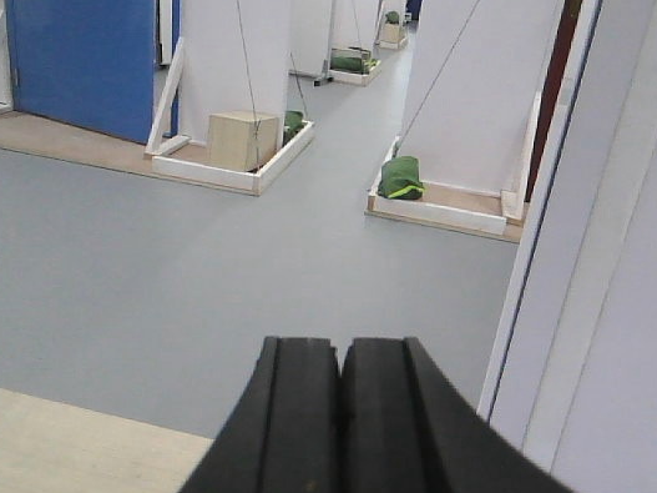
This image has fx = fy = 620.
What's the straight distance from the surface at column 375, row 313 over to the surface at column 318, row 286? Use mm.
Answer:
The distance separating the surface at column 375, row 313 and the surface at column 318, row 286 is roughly 222mm.
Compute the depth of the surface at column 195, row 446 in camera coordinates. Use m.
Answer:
The surface at column 195, row 446 has a depth from the camera of 1.381m.
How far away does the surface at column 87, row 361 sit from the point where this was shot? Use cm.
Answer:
From the lens, the surface at column 87, row 361 is about 160.1cm away.
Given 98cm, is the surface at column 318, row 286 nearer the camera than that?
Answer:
No.
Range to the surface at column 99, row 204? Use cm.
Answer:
The distance from the camera to the surface at column 99, row 204 is 243.3cm.
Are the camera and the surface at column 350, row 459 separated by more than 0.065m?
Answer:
Yes.
